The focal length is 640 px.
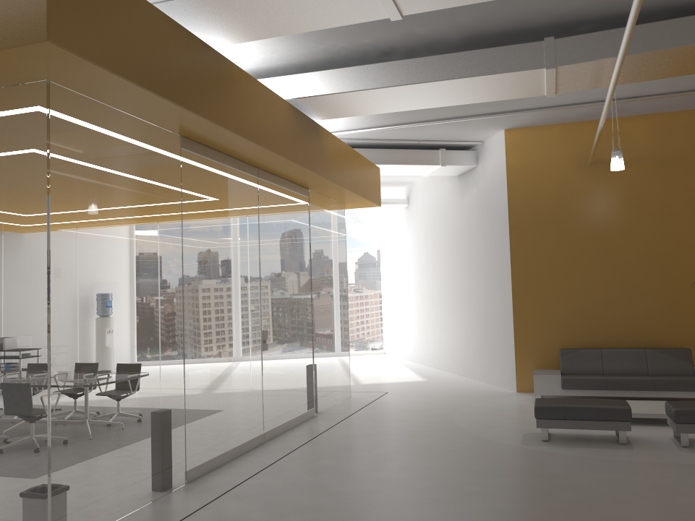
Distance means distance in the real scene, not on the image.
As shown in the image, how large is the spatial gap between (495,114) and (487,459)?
564cm

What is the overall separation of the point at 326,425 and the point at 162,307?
11.7 feet

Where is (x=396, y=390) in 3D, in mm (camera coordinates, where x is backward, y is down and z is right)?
(-11454, 2321, 876)

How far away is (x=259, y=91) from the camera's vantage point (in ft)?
22.0

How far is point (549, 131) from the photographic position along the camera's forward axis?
10887mm

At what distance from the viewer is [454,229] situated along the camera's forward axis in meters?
13.4

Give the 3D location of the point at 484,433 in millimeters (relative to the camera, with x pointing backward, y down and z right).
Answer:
(-7730, 2084, 1640)

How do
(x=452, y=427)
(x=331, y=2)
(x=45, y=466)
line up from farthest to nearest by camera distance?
(x=452, y=427), (x=331, y=2), (x=45, y=466)

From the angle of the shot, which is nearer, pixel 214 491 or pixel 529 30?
pixel 214 491

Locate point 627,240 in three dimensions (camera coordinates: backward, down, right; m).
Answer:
(-10.45, -0.33, 4.53)

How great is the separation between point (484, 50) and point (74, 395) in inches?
207

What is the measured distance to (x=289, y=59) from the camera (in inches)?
296

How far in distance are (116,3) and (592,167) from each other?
839 centimetres

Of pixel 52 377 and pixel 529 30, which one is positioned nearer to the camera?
pixel 52 377

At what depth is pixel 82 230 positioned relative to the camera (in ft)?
15.6

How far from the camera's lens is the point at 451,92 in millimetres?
7467

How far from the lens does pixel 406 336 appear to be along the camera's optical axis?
16.8 m

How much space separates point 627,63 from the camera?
6703mm

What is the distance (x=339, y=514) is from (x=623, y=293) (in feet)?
23.7

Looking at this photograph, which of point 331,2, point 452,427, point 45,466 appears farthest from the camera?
point 452,427

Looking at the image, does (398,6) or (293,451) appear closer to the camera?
(398,6)

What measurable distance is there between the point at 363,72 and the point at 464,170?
19.0 ft

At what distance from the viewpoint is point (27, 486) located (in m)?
4.37
